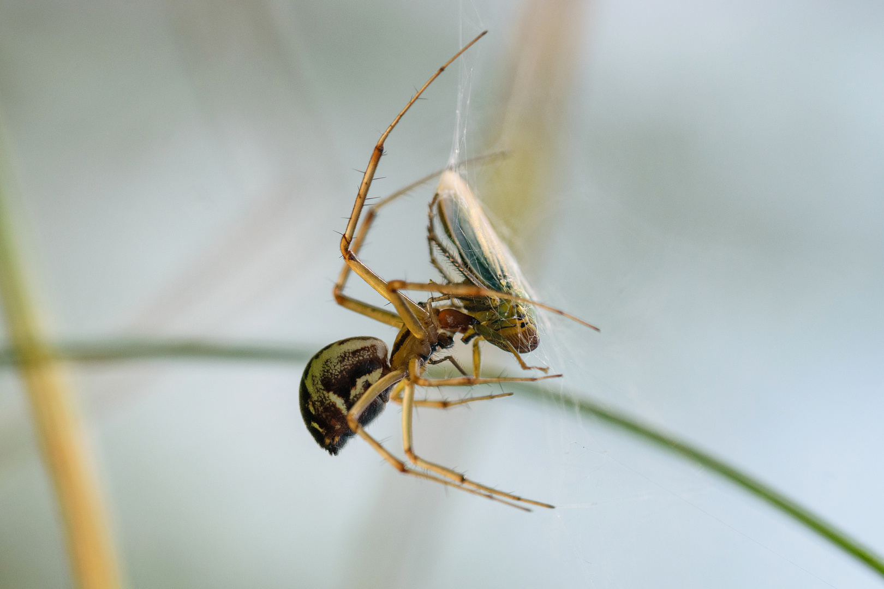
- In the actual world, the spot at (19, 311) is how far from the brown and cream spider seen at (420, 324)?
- 0.016 m
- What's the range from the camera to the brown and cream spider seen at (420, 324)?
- 0.024 m
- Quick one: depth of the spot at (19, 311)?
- 0.025 m
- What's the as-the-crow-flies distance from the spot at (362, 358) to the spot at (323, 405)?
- 0.002 m
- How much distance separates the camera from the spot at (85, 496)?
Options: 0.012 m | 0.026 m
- 0.026 m
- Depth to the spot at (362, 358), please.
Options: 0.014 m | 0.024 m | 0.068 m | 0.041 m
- 0.024 m
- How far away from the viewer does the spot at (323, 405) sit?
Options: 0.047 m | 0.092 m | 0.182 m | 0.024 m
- 0.024 m
